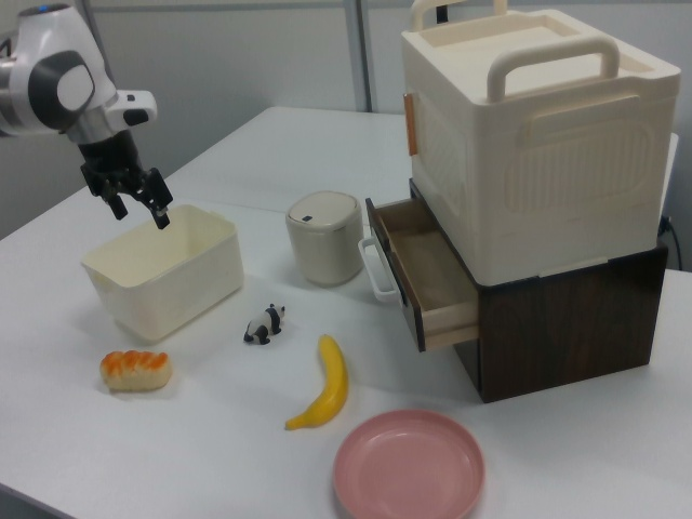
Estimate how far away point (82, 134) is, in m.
0.91
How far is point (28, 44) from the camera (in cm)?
79.9
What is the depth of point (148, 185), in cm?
96.5
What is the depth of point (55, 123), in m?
0.81
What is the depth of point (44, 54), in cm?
79.7
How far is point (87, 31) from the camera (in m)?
0.86
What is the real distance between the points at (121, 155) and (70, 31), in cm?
18.3
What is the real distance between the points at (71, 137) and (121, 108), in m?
0.08
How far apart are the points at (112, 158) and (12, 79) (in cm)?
19.1
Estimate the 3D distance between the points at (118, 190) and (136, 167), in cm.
6.3
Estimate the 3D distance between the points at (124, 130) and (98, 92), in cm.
8.0
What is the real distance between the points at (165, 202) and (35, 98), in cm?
26.0
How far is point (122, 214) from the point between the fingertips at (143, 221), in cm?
4.4
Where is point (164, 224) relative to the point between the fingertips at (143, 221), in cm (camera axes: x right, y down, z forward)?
4.4, 0.7, -3.4
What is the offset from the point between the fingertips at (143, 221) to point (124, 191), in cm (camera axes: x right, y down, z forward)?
-1.2, -4.2, -5.2
